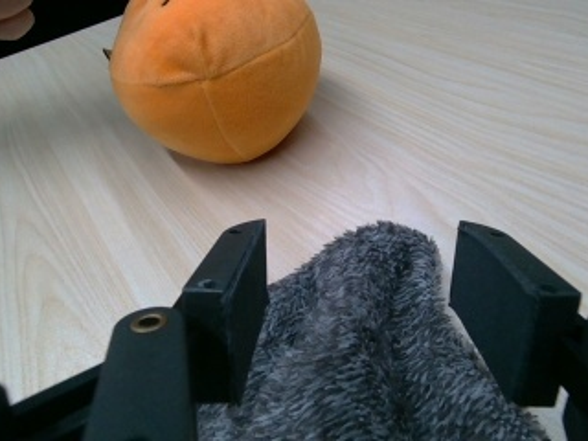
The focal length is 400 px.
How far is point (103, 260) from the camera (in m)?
0.22
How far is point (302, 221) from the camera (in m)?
0.22
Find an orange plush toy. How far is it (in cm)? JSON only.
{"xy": [217, 59], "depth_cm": 19.8}
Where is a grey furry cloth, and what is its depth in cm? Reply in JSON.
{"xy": [368, 372], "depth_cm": 12.5}
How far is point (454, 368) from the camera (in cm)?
12.6
